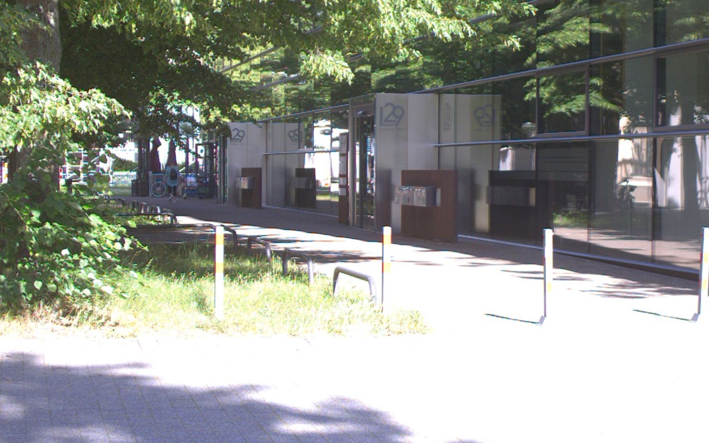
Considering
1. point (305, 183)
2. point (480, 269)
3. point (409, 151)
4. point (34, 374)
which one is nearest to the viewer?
point (34, 374)

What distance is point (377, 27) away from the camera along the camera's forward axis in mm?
17261

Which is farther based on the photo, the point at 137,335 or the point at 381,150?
the point at 381,150

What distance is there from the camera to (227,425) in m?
11.0

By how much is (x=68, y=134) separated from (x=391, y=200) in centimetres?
2064

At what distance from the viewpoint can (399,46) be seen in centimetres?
1717

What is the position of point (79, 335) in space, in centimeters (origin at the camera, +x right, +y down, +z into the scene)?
(-235, 97, 1481)

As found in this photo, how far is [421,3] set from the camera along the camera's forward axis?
1677cm

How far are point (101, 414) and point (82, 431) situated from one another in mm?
569

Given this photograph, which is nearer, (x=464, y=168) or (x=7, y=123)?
(x=7, y=123)

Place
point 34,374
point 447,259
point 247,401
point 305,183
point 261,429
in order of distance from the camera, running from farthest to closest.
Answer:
point 305,183, point 447,259, point 34,374, point 247,401, point 261,429

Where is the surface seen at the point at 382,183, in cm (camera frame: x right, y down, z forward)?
(55, -75, 3447)

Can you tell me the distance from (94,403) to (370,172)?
2417 centimetres

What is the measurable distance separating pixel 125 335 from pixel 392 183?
1870 cm

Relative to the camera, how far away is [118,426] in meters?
10.7

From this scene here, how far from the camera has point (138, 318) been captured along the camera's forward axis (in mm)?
15304

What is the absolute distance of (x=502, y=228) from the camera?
33465 millimetres

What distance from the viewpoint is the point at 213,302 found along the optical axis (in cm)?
1609

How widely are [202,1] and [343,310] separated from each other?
4819mm

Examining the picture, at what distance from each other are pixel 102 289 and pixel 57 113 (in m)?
2.37

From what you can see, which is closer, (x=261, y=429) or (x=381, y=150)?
(x=261, y=429)

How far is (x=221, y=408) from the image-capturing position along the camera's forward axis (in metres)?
11.5

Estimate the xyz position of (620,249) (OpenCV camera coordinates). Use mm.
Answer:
(4221, 444, 27385)
